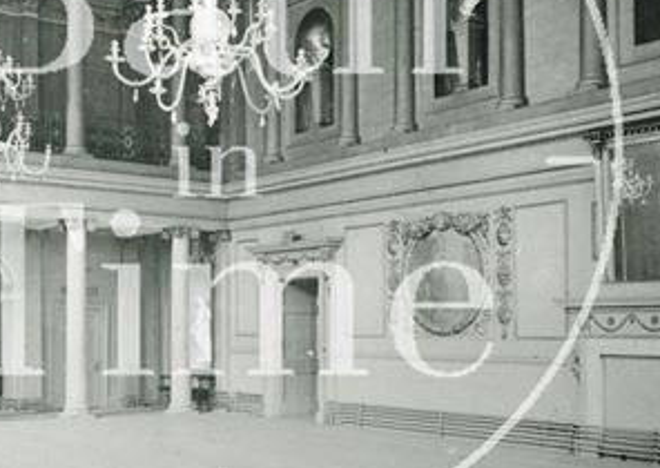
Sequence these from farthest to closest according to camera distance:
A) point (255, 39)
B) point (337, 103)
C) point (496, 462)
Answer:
point (337, 103) → point (496, 462) → point (255, 39)

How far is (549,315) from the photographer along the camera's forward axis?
11.1 metres

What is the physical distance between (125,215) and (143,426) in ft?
9.94

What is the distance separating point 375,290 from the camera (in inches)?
518

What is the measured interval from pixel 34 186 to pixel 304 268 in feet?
12.2

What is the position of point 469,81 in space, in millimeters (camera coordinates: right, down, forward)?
(1572, -1745, 12276)

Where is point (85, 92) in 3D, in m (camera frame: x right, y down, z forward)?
(-3.75, -2.17, 15.97)

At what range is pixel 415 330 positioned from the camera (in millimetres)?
12591

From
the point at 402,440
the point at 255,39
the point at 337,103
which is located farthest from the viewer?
the point at 337,103

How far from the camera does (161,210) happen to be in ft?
49.1

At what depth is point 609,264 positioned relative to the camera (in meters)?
10.4

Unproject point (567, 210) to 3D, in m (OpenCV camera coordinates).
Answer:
(2.36, -0.24, 10.98)

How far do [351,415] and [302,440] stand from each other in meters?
1.74

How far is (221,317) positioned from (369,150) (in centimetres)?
400

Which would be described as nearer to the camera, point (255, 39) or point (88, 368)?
point (255, 39)

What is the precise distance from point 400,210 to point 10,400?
6.50 meters

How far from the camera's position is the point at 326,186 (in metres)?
13.9

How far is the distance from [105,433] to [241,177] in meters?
4.72

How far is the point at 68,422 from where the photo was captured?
44.6 ft

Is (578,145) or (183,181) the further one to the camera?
(183,181)

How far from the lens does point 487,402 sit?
11.6 meters

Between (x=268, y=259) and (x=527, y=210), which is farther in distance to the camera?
(x=268, y=259)

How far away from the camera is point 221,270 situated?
15.8 meters
